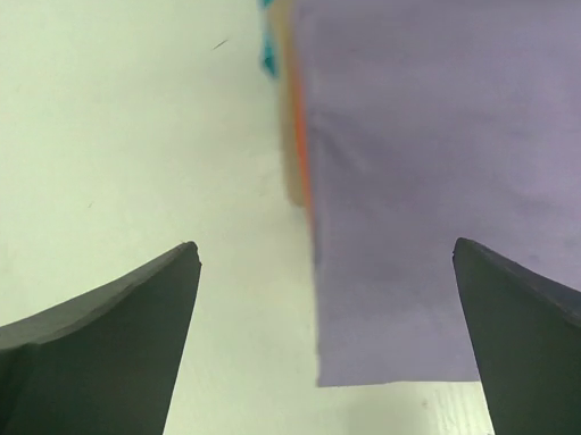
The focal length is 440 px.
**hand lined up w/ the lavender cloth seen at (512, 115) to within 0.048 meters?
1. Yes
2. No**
2

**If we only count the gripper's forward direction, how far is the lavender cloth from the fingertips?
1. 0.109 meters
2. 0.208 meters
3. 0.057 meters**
1

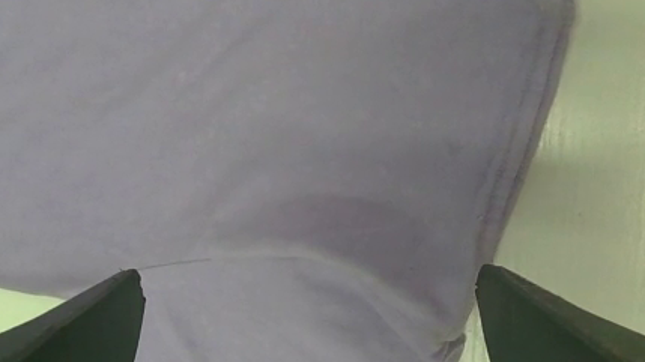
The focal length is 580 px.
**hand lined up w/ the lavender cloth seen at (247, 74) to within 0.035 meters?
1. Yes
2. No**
2

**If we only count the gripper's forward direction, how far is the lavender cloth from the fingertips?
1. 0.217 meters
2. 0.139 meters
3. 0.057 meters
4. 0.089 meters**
2

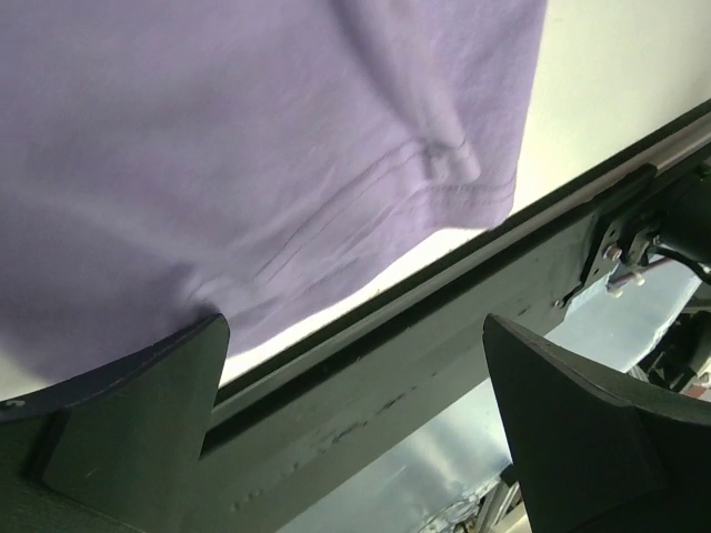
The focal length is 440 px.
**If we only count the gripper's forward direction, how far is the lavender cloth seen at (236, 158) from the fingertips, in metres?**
0.019 meters

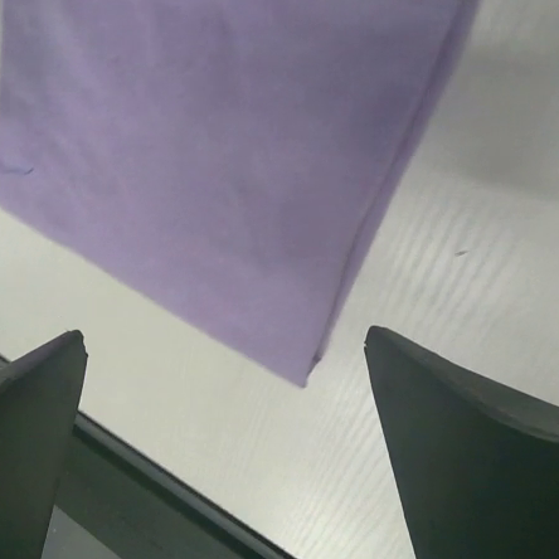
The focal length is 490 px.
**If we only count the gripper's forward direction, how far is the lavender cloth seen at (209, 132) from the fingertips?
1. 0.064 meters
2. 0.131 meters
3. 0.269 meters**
2

